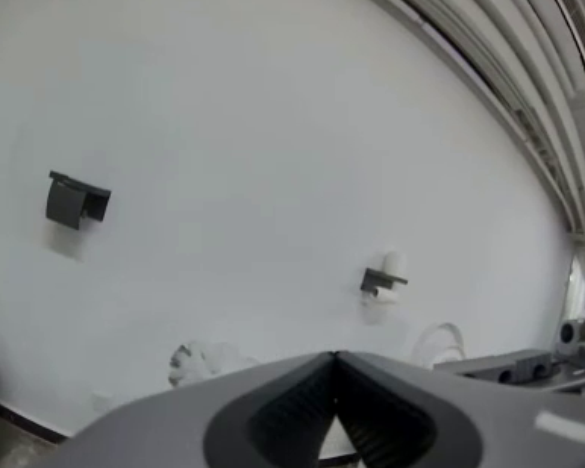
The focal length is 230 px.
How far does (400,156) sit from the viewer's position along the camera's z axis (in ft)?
3.178

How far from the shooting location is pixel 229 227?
76.6 cm

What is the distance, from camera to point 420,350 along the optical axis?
2.510 feet

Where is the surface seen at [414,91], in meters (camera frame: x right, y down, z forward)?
(0.620, -0.772, 0.996)

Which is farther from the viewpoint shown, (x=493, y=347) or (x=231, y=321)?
(x=493, y=347)

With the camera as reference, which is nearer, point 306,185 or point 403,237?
point 306,185

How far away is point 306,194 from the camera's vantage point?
842mm

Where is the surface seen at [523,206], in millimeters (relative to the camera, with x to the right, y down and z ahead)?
(2077, -280, 1450)

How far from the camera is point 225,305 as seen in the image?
0.762m

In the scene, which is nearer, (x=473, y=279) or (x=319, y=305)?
(x=319, y=305)

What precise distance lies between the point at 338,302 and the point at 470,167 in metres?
1.196

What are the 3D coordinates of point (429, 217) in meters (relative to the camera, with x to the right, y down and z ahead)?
(0.697, -0.092, 1.037)

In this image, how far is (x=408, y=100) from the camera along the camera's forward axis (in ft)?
3.218

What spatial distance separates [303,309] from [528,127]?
8.192 feet

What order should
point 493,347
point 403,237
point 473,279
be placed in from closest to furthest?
point 403,237
point 473,279
point 493,347

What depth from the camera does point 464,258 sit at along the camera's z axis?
44.99 inches

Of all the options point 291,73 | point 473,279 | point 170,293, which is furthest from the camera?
point 473,279

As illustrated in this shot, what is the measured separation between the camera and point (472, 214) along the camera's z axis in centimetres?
115.9

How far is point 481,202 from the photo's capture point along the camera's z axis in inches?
47.02

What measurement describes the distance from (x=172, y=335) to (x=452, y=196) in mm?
1479

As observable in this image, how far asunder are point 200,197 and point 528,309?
3031 millimetres

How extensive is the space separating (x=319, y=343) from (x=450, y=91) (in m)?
1.625

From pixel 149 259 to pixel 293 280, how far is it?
1.626ft
